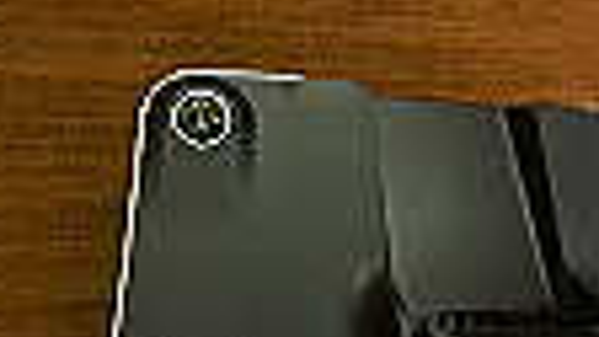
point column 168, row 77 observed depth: 46.4 cm.
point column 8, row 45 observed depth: 71.2 cm.
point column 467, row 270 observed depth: 48.4 cm.
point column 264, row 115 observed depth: 46.7 cm.
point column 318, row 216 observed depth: 44.6 cm.
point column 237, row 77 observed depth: 47.3 cm.
